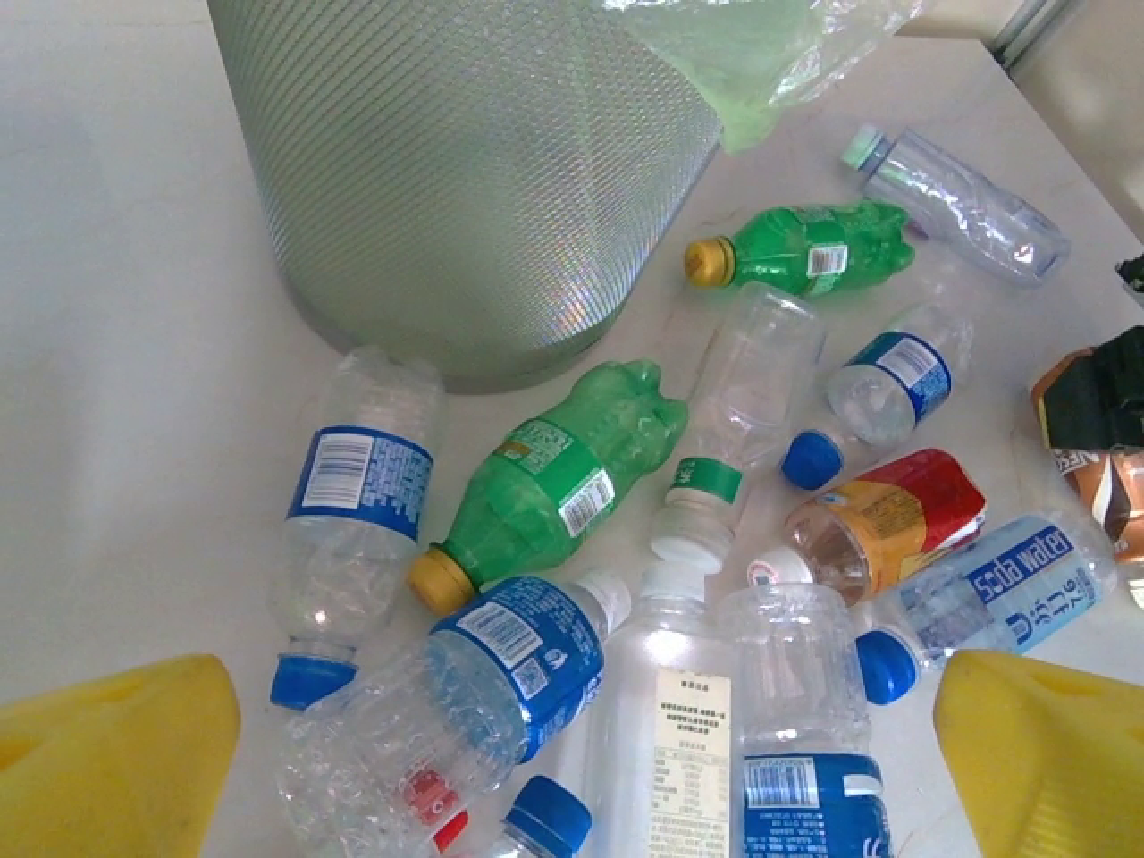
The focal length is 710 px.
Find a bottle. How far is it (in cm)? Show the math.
Location: (354, 510)
Edges: (286, 517), (417, 546)
Size in the image = √((417 - 286)² + (546 - 517)²) = 134 px
Actual size ≈ 5.5 cm
Distance = focal length × actual size / size in the image = 710 × 5.5 / 134 = 29.1 cm
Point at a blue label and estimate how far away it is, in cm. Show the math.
Location: (533, 633)
Edges: (488, 593), (573, 717)
Size in the image = √((573 - 488)² + (717 - 593)²) = 150 px
Actual size ≈ 5.9 cm
Distance = focal length × actual size / size in the image = 710 × 5.9 / 150 = 27.9 cm
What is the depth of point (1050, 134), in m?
0.698
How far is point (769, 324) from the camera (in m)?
0.390
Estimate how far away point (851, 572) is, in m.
0.344
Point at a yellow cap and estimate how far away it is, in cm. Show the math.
Location: (438, 581)
Edges: (419, 598), (458, 567)
Size in the image = √((458 - 419)² + (598 - 567)²) = 50 px
Actual size ≈ 2.1 cm
Distance = focal length × actual size / size in the image = 710 × 2.1 / 50 = 29.8 cm
